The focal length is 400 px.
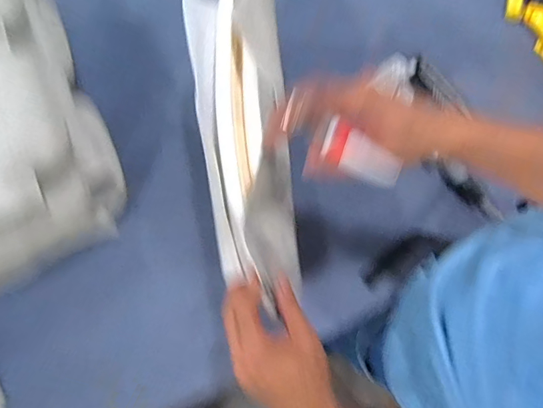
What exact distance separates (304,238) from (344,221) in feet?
0.223

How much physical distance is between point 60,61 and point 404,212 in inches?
22.08

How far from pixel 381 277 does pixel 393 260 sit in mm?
31

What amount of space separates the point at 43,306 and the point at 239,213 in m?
0.405

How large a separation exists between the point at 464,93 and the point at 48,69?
2.089ft

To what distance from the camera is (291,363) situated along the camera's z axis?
0.347 m

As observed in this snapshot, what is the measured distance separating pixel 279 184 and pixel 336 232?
0.752 ft

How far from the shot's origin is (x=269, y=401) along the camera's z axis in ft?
1.164

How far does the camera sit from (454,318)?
0.366m

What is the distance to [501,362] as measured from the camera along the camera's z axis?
28.2cm

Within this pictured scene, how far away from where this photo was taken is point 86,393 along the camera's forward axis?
2.039ft

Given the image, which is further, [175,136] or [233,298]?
[175,136]

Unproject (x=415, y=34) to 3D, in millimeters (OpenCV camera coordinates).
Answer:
(246, -288, 647)

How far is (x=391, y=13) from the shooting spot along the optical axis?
65.2cm

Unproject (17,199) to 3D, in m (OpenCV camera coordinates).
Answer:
(-0.282, -0.006, 0.466)

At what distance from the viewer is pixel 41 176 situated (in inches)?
19.13

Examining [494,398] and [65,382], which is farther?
[65,382]

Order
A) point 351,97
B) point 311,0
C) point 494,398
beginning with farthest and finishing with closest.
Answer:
point 311,0
point 351,97
point 494,398

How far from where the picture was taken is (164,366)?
2.005 feet

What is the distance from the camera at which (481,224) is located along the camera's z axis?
1.868 ft

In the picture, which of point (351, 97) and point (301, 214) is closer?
point (351, 97)

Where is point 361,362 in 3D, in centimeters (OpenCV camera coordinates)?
(13.8, 24.0, 61.1)

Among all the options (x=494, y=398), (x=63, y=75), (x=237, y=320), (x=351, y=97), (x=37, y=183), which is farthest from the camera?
(x=63, y=75)
